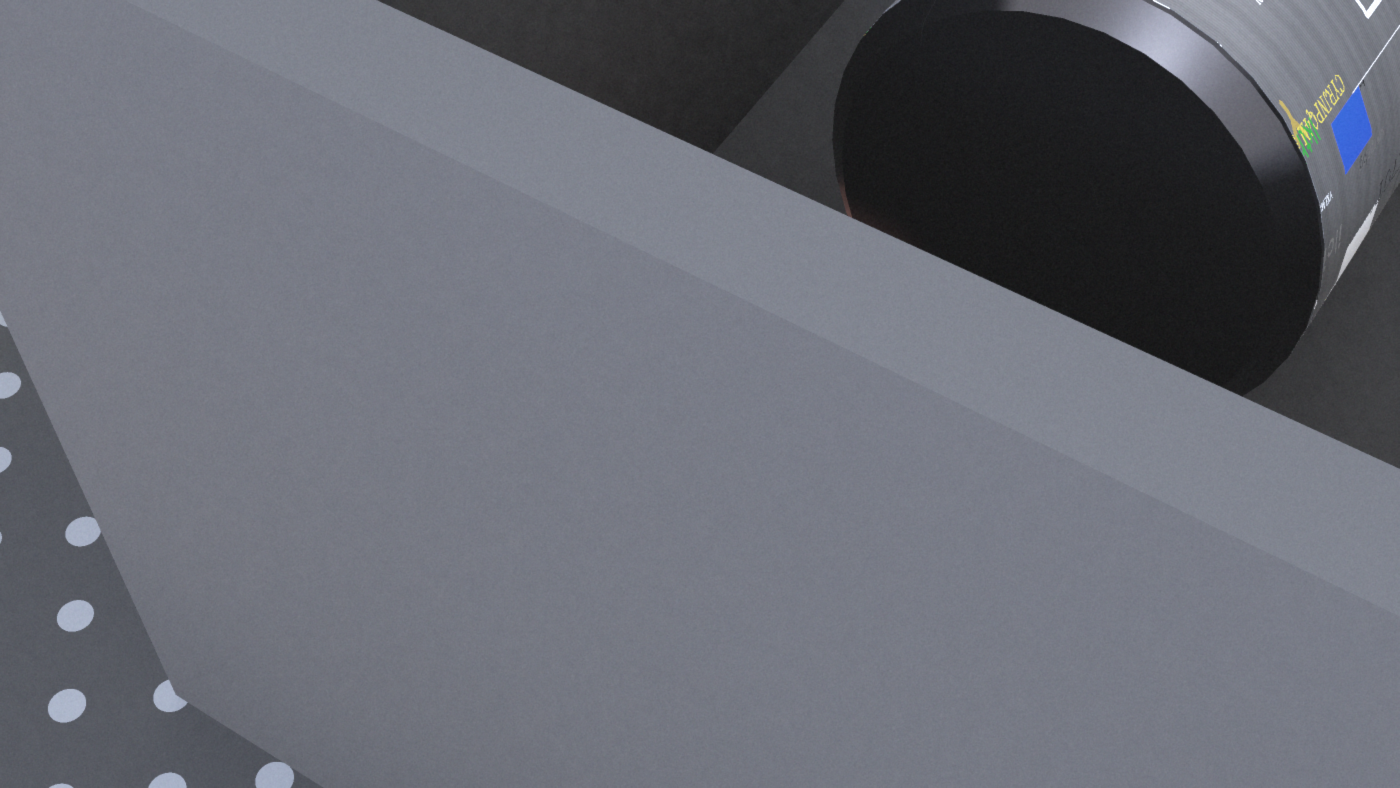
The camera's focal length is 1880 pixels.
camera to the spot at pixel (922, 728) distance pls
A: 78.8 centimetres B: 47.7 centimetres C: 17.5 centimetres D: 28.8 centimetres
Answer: C
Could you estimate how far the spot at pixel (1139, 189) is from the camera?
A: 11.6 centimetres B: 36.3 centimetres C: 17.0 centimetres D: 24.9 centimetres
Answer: D
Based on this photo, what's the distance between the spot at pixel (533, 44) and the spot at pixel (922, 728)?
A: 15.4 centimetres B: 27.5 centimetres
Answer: A
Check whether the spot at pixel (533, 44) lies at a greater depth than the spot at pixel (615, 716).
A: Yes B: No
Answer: A
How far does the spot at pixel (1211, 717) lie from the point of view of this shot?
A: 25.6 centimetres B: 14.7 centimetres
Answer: B
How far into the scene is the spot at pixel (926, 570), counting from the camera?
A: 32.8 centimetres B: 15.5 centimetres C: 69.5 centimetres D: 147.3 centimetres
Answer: B
